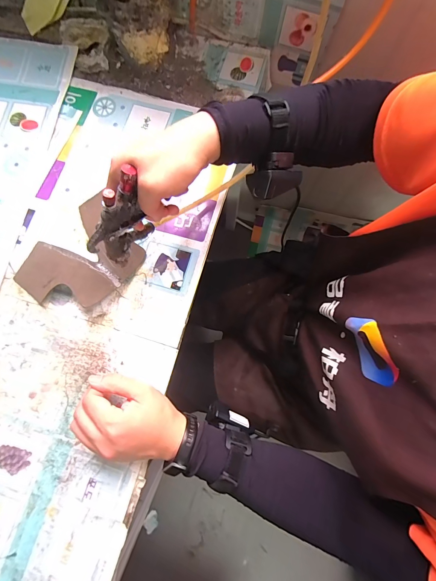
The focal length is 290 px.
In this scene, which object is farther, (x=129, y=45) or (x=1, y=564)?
(x=129, y=45)

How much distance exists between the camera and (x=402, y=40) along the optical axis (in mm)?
456

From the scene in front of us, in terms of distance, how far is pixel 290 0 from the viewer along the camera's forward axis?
1.344ft

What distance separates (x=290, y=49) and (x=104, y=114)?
344 millimetres

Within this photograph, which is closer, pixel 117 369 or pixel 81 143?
pixel 117 369

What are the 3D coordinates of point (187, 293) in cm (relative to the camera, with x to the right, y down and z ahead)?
(-4.5, 0.4, 41.1)

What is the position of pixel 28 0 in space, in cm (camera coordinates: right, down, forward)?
(-34.7, -53.0, 48.5)

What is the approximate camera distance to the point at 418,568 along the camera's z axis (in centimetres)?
29.3

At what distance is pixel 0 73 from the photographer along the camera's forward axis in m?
0.480

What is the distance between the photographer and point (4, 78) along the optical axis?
479 millimetres

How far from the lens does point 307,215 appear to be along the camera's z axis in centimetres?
96.9

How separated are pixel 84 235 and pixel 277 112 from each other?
303 mm

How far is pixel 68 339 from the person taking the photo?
405mm

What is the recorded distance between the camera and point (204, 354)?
27.05 inches

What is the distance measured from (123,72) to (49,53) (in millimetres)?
142

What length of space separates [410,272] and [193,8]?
548 mm

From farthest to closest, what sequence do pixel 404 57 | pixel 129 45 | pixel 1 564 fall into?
pixel 404 57
pixel 129 45
pixel 1 564

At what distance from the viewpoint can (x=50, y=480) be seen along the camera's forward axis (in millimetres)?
374

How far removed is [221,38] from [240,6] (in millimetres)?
57

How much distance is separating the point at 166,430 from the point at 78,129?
48.3cm

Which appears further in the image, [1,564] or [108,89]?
[108,89]

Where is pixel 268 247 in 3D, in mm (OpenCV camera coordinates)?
(205, -180, 1171)

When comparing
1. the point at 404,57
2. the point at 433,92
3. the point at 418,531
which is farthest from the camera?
the point at 404,57
